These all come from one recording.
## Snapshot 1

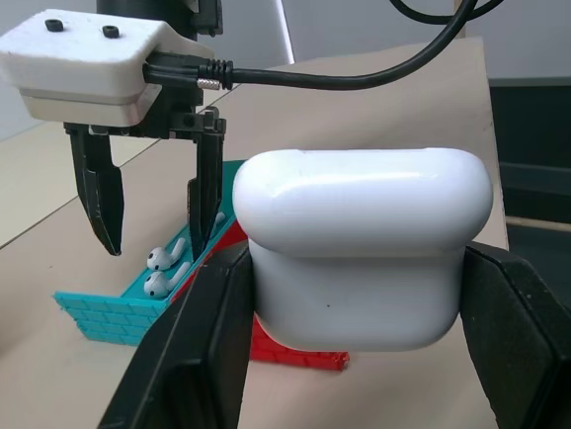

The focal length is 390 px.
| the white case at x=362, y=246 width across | 47 millimeters |
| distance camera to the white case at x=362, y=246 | 72 millimeters |
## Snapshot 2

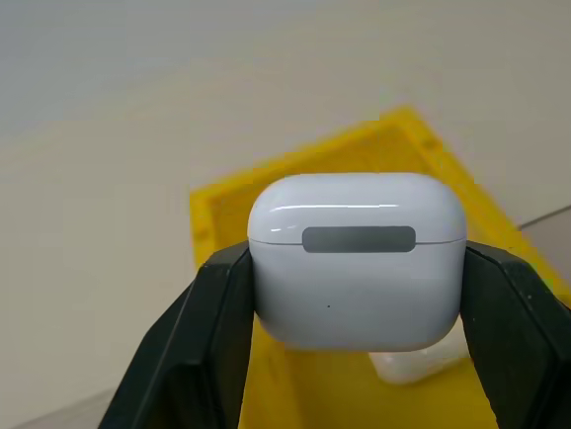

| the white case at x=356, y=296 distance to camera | 85 millimeters |
